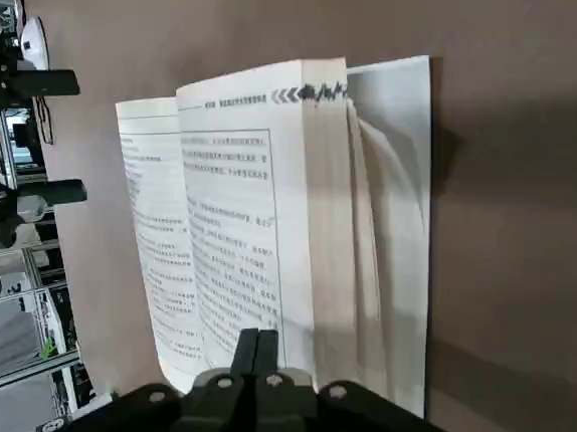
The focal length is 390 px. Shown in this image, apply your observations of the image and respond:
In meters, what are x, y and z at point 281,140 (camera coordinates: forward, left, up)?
(0.150, 0.003, 0.029)

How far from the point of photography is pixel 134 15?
35.8 centimetres

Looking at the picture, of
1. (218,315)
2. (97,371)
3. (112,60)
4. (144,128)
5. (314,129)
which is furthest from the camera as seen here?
(97,371)

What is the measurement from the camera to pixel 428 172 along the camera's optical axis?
0.466 feet

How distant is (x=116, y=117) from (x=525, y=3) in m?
0.457

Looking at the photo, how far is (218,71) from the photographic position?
25.4 cm

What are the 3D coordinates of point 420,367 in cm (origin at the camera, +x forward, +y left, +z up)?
(16.0, -5.4, -6.2)

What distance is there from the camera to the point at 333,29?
0.169 metres

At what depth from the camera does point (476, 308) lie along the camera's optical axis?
0.458 feet

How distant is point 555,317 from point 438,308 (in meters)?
0.040

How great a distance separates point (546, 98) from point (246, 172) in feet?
0.366

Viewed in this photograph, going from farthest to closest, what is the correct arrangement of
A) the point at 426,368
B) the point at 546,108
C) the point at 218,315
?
the point at 218,315 > the point at 426,368 > the point at 546,108

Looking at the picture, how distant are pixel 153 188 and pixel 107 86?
0.265 meters

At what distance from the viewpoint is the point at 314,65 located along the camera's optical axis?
0.138 metres

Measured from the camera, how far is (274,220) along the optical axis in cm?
16.2

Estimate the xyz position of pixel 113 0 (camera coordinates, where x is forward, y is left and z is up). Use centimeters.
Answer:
(40.2, 18.6, 22.8)

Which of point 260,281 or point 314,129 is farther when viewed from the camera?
point 260,281

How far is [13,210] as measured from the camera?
0.346m

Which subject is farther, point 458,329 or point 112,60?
point 112,60

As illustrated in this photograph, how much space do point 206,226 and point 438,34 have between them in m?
0.145

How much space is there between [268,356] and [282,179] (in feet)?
0.217

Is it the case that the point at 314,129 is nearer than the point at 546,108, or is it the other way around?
the point at 546,108

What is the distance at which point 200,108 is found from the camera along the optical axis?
0.650 ft
